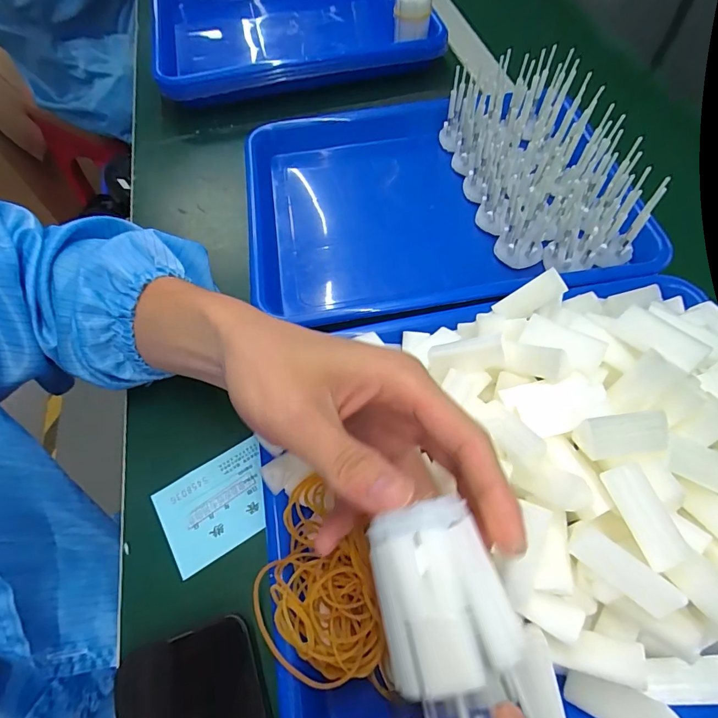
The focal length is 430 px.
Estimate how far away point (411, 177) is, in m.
0.345
